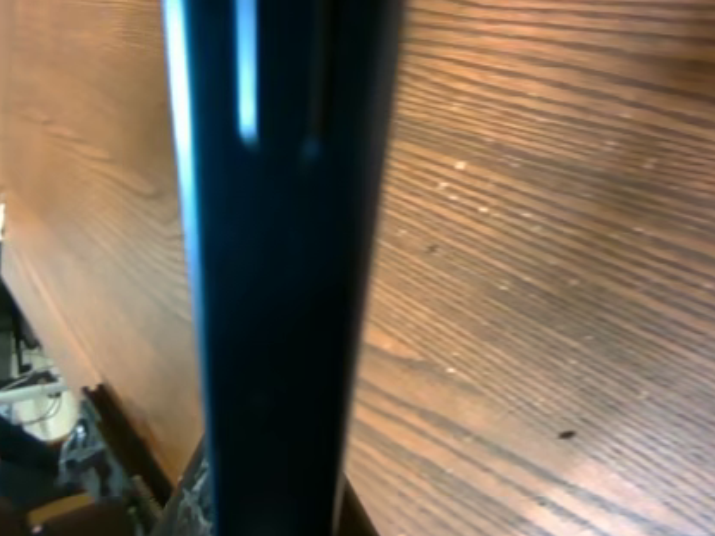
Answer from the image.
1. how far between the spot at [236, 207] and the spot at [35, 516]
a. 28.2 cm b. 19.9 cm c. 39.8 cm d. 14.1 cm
c.
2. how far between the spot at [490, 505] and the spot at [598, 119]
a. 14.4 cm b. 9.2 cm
a.
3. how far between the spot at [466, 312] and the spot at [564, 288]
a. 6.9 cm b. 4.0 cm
b.
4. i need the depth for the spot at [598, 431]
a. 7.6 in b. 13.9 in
a.
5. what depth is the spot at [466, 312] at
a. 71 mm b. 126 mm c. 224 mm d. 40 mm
c.
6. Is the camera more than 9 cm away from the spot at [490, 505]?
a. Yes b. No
a.
